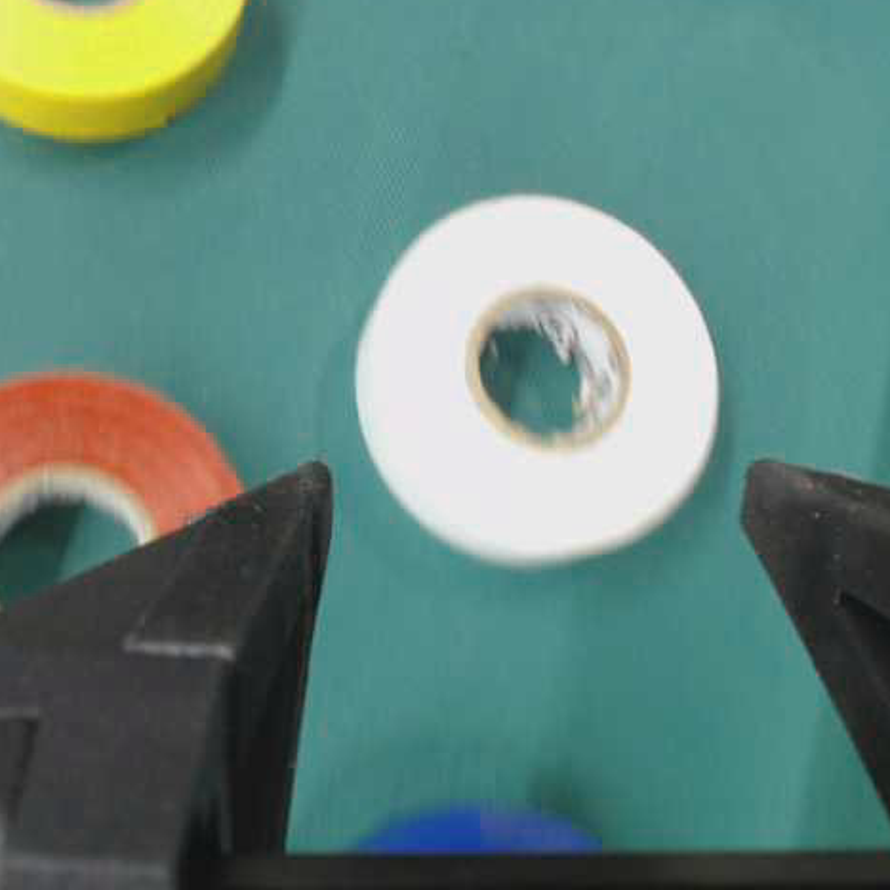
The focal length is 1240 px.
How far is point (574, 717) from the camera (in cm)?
26.6
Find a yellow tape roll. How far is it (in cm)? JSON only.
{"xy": [71, 71], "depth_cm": 26.3}
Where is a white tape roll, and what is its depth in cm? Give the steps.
Pixel: (546, 265)
Endpoints: (537, 197), (537, 563)
Size in pixels = 563 - 197 = 366 px
True size: about 8.0 cm
Depth = focal length * true size / size in pixels = 1240 * 8.0 / 366 = 27.1 cm
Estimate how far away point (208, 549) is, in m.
0.114
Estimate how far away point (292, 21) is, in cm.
29.6
